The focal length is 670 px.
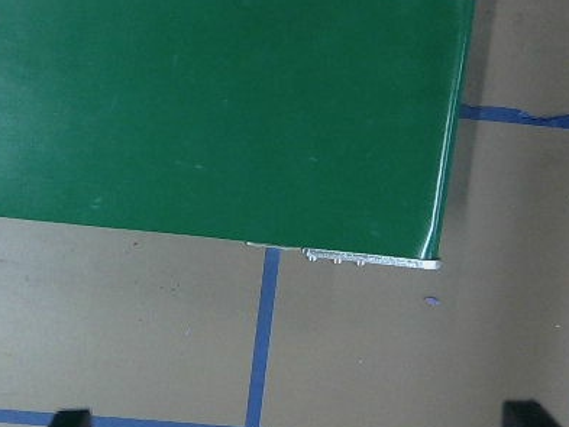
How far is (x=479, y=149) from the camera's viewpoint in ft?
1.483

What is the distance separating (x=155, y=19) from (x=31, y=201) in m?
0.122

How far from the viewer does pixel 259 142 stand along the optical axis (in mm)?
371

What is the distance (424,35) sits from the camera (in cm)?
36.5

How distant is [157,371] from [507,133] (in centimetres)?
28.5

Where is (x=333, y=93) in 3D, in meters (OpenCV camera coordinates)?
(0.027, -0.066, 0.369)

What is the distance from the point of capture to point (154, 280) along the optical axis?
44.8 cm

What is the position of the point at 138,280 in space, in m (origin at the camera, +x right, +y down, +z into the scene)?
(-0.098, 0.044, 0.447)

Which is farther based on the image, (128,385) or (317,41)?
(128,385)

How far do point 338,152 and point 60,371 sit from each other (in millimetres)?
244

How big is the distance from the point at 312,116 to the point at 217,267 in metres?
0.134

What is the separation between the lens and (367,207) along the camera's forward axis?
38.3cm

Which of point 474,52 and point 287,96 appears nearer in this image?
point 287,96

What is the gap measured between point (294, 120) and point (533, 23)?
184 mm

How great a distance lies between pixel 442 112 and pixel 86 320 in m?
0.266

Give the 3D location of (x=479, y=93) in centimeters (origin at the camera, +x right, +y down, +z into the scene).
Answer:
(12.8, -7.9, 44.4)

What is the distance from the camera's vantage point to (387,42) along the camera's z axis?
365mm

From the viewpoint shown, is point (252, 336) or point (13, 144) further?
point (252, 336)

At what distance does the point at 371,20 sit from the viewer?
0.362 metres

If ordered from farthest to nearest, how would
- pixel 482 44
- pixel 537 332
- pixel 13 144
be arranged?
1. pixel 537 332
2. pixel 482 44
3. pixel 13 144

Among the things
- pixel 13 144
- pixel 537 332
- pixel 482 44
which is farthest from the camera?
pixel 537 332

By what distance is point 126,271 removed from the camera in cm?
44.4

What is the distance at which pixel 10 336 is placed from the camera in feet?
1.463
